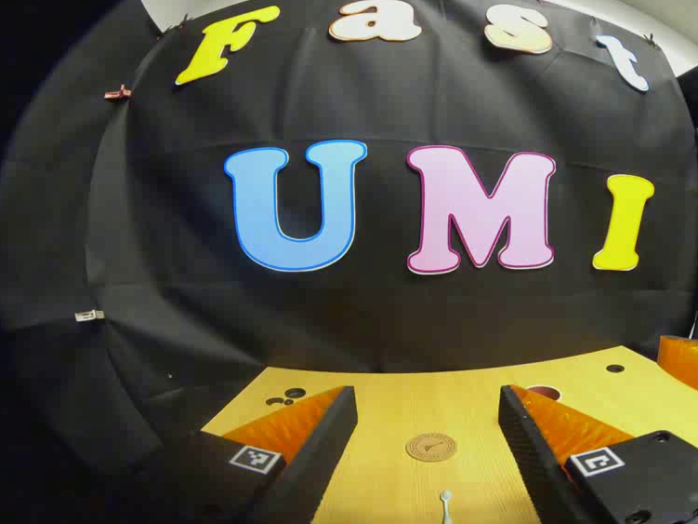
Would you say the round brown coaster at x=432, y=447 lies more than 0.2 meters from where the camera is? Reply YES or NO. YES
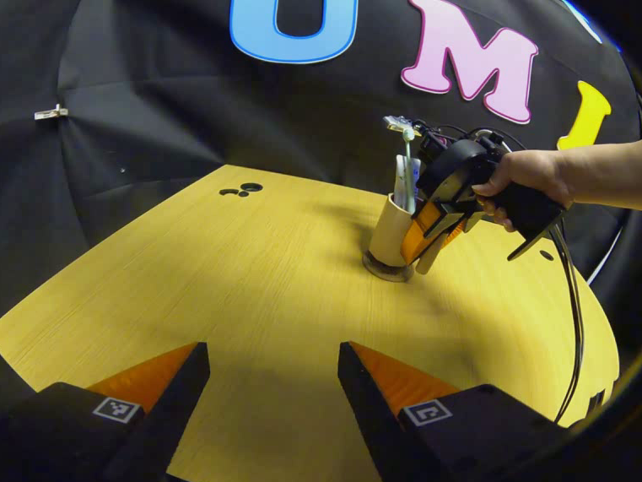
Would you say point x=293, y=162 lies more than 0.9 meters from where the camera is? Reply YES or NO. NO
